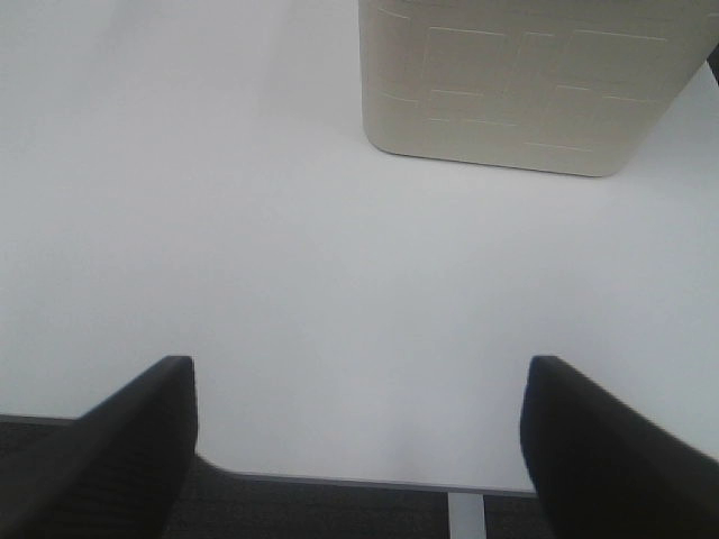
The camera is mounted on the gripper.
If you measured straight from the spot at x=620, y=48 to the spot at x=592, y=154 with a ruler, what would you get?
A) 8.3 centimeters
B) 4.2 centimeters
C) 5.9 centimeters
A

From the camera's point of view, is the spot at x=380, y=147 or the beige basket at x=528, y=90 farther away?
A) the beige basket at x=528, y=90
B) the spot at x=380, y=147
B

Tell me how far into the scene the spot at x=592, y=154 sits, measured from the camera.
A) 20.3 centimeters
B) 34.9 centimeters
B

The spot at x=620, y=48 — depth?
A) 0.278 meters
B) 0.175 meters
A

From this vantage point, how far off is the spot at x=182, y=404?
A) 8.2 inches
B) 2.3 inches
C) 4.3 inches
C

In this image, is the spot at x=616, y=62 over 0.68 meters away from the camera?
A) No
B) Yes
A

